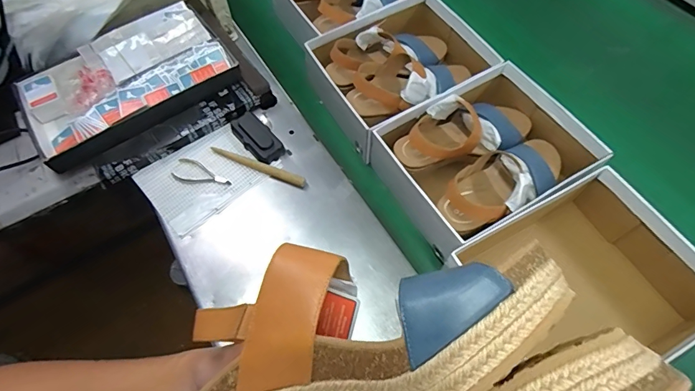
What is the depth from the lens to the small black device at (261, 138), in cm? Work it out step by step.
Opposite edges: (238, 116), (277, 161)
Real span across the line of sight ≈ 10.0 cm
Apparent span = sqrt((277 - 238)^2 + (161 - 116)^2) = 60 px
Focal length ≈ 410 px
Depth = focal length * real span / apparent span = 410 * 10.0 / 60 = 68.3 cm
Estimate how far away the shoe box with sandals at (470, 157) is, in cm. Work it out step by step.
Opposite edges: (399, 205), (564, 107)
Real span across the line of sight ≈ 29.6 cm
Apparent span = sqrt((564 - 399)^2 + (205 - 107)^2) = 192 px
Depth = focal length * real span / apparent span = 410 * 29.6 / 192 = 63.2 cm
